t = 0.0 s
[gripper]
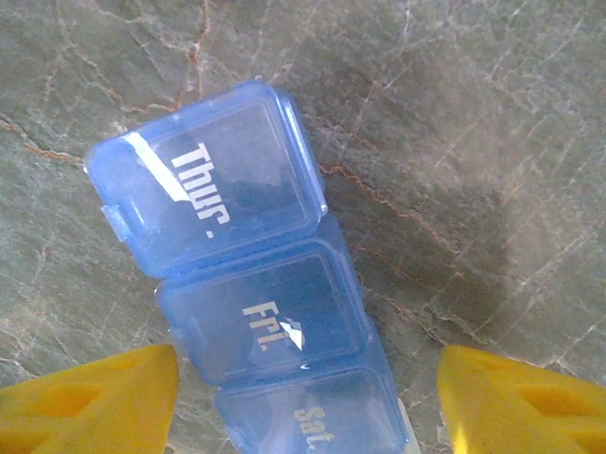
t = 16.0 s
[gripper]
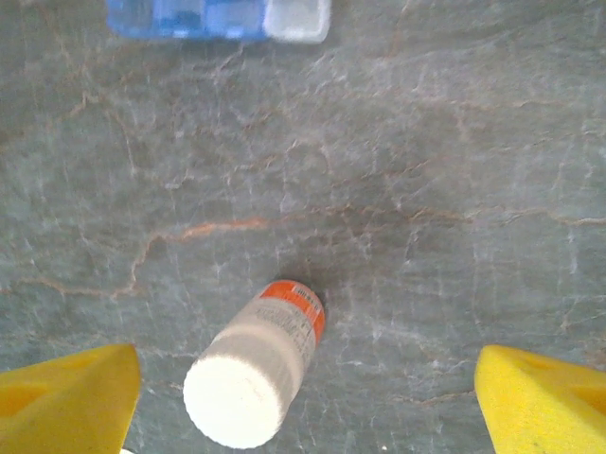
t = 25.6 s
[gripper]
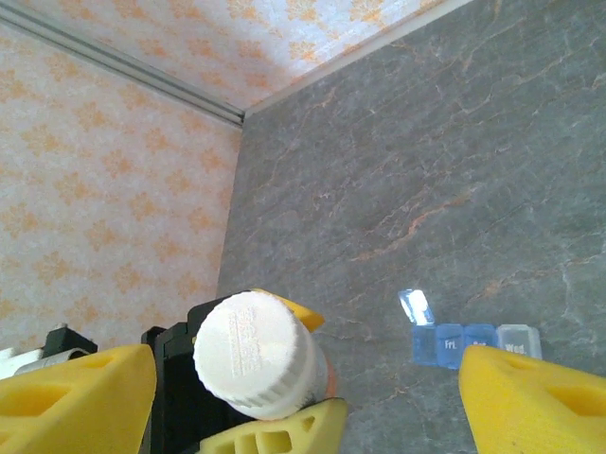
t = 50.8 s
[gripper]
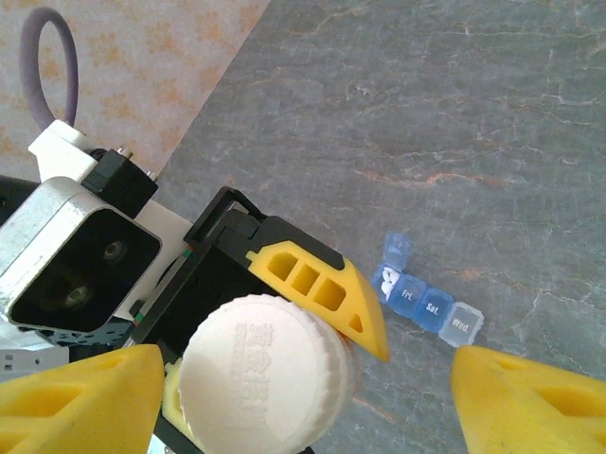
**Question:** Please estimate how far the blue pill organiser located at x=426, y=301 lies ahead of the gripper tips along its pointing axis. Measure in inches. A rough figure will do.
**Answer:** 9 inches

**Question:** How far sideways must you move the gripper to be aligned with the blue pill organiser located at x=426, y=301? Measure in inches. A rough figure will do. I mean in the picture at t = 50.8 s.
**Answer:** 5 inches right

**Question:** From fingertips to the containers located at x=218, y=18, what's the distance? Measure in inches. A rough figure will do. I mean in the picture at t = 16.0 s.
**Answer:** 6 inches

